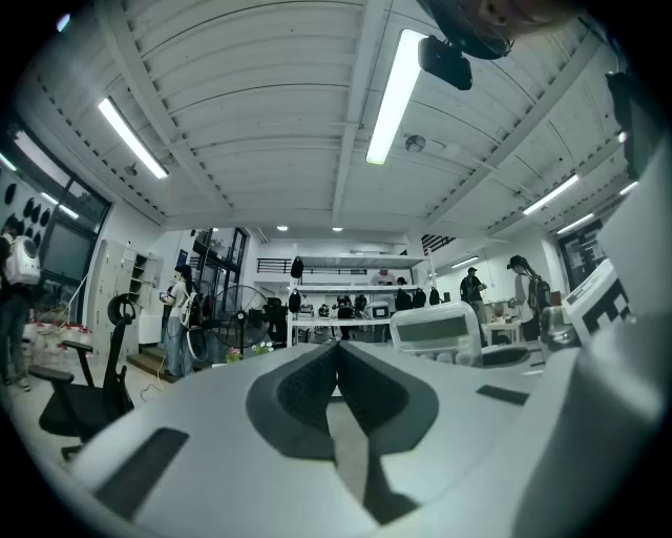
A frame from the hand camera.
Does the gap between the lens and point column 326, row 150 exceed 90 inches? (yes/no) no
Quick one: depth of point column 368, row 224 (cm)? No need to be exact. The depth is 282 centimeters.
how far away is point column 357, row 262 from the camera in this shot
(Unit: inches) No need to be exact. 90 inches, roughly.
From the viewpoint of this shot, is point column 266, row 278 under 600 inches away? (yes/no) yes
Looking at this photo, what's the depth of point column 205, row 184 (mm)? Maybe 1702 millimeters.
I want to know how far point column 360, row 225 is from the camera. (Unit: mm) 2811 millimeters or so.
